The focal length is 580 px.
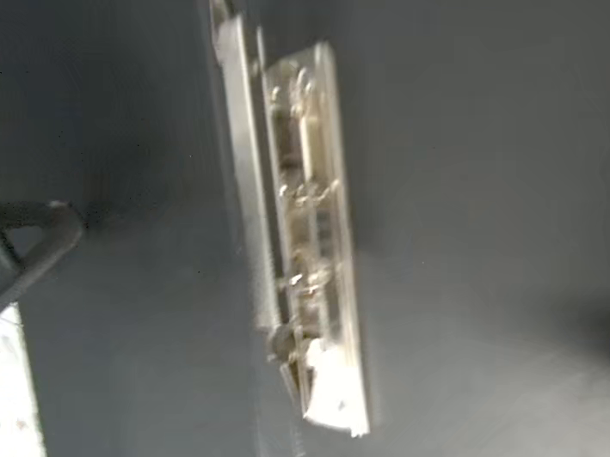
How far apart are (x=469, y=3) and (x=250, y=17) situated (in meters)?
0.08

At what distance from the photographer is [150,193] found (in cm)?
23.9

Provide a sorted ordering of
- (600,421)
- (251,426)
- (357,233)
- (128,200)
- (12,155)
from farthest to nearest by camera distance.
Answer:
(12,155)
(128,200)
(251,426)
(357,233)
(600,421)

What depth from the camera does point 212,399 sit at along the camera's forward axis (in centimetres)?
22.3

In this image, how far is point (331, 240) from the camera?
6.50 inches

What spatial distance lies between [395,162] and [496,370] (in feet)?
0.17

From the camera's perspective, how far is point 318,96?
0.16 meters

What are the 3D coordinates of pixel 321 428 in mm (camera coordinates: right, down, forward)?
(6, 57, 177)

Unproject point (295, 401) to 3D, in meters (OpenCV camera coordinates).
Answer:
(-0.002, 0.051, 0.185)

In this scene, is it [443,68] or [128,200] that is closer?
[443,68]

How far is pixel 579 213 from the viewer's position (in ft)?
0.35

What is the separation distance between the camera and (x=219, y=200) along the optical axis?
0.20 metres

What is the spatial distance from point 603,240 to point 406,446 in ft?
0.25

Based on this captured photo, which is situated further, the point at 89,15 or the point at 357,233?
the point at 89,15

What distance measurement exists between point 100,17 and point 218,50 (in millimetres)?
80

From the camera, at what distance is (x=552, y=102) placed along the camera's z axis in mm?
109

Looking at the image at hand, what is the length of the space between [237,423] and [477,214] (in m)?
0.13

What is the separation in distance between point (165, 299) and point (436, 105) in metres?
0.14

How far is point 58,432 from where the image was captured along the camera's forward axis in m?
0.36

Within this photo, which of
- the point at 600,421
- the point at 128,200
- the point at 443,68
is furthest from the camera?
the point at 128,200

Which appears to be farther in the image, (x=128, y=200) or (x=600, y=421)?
(x=128, y=200)

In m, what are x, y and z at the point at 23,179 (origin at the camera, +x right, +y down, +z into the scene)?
(-0.131, -0.020, 0.344)

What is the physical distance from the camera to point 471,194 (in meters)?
0.13
